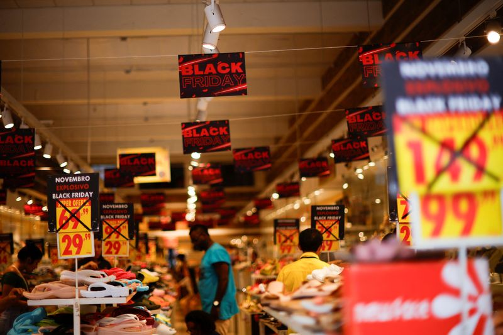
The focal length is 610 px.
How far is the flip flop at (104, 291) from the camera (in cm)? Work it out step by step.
Edges: (80, 290), (129, 290)
Actual size: about 38.6 cm
Size in pixels = 129 - 80 = 49 px
Depth = focal length * actual size / size in pixels = 610 * 38.6 / 49 = 480.5 cm
